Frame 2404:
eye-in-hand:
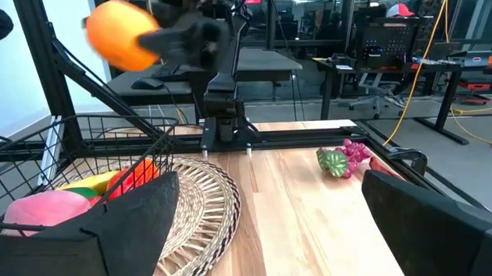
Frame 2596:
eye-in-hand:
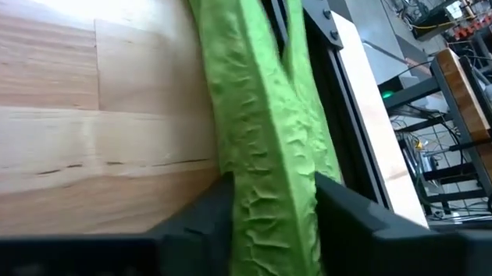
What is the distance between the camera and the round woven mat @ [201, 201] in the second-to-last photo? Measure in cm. Maybe 44.1 cm.
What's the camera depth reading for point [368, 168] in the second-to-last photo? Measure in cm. Estimated at 55.2 cm.
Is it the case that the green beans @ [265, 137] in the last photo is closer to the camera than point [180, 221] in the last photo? no
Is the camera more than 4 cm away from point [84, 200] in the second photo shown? yes
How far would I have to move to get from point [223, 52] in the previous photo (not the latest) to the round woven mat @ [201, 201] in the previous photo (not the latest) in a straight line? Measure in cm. Just about 25.3 cm.
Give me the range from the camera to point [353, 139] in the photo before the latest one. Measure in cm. Estimated at 65.3 cm.
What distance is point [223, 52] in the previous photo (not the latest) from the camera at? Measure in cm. Looks like 32.4 cm.
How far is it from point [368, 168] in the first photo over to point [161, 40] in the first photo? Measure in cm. I'd say 49.1 cm.
